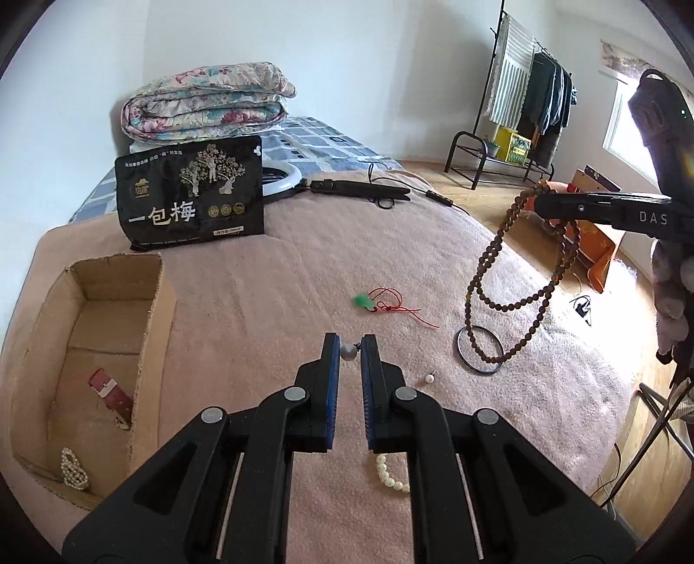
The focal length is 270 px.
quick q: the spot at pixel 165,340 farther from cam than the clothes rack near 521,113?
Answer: No.
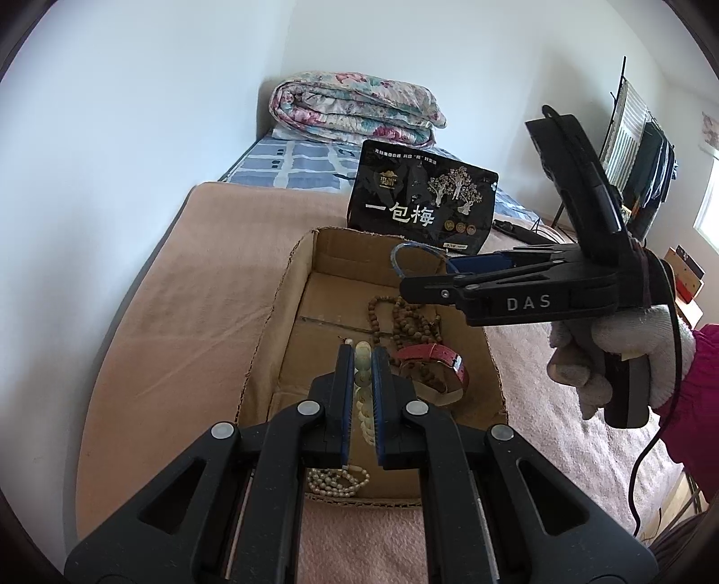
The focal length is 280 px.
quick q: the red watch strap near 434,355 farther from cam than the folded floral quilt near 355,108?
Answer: No.
